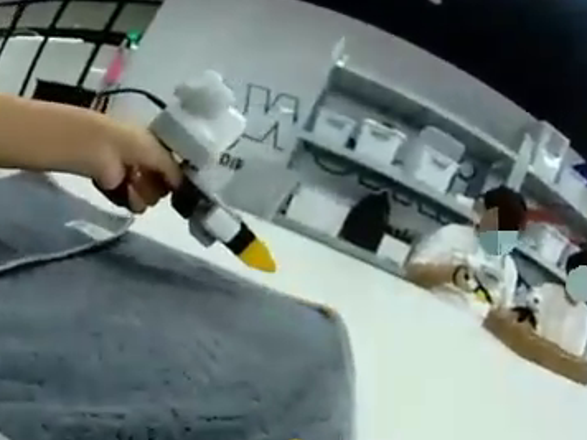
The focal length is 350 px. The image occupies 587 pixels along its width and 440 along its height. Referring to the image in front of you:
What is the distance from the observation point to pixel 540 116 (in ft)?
8.959

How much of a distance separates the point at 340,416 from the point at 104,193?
27.4 centimetres

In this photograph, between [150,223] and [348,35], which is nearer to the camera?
[150,223]

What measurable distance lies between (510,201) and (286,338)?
1400 millimetres

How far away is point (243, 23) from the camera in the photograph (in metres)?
2.721

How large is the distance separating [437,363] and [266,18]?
3181 mm

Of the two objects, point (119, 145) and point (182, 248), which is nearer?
point (119, 145)

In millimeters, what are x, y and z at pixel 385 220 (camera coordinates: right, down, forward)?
(682, -11, 2566)

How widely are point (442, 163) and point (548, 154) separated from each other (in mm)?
988

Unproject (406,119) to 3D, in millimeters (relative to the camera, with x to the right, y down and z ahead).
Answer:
(886, -836, 2641)

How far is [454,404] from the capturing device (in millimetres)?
285

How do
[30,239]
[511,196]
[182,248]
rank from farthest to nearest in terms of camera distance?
1. [511,196]
2. [182,248]
3. [30,239]

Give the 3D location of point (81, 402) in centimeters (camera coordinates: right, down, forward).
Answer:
(-9.1, 7.1, 11.2)

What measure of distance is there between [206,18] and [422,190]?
2322 millimetres

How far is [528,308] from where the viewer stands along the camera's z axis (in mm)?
1118

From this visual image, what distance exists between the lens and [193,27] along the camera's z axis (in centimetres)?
267.5

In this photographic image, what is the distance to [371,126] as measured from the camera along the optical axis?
2.198 meters

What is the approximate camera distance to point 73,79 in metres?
3.259

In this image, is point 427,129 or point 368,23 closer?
point 427,129

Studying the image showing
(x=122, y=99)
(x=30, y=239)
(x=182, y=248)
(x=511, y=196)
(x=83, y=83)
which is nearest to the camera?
(x=30, y=239)

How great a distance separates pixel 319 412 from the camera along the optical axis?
177mm

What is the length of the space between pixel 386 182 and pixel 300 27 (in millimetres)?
1596

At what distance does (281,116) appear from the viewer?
112.97 inches
